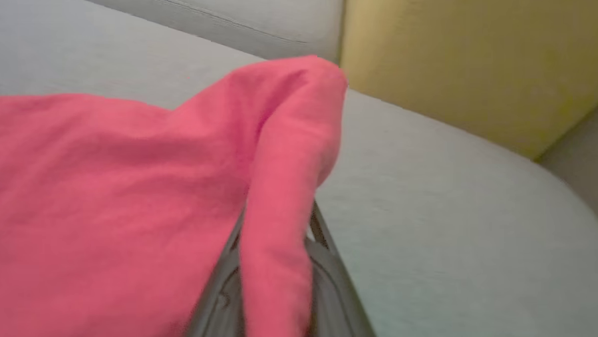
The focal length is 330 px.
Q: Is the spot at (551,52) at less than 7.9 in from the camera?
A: No.
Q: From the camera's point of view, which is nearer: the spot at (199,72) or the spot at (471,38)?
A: The spot at (199,72).
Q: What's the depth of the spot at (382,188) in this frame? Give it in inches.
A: About 10.0 in.
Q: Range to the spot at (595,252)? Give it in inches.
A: About 12.5 in.
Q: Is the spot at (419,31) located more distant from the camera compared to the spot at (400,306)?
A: Yes.
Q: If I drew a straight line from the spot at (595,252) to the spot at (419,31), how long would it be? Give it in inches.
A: About 11.3 in.
